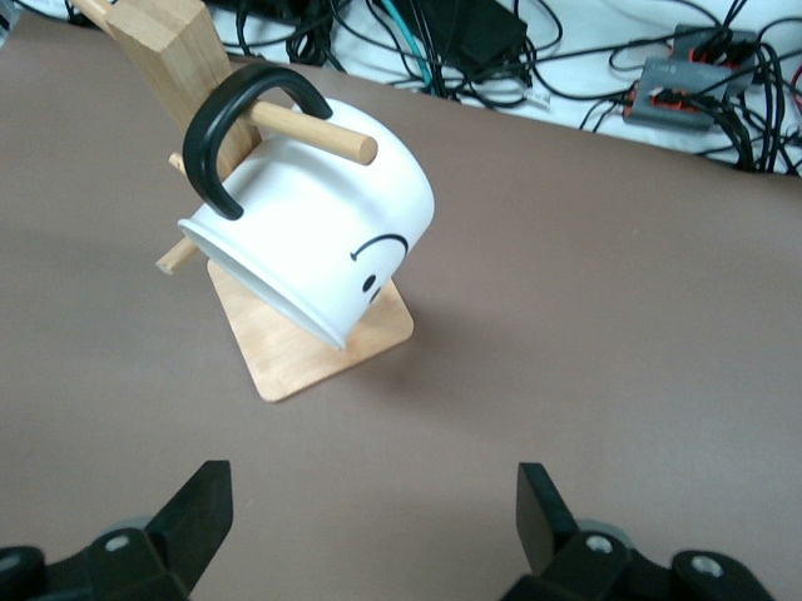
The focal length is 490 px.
cup position in the image = x=320, y=246
